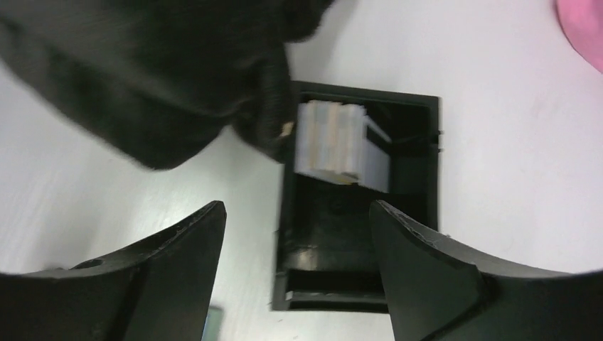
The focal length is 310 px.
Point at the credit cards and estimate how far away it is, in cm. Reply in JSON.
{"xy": [340, 142], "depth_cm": 23.5}
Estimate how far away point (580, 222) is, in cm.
32.8
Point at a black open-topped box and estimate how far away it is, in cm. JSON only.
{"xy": [355, 284], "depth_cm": 26.2}
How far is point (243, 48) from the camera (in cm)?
16.3
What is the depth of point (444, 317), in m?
0.074
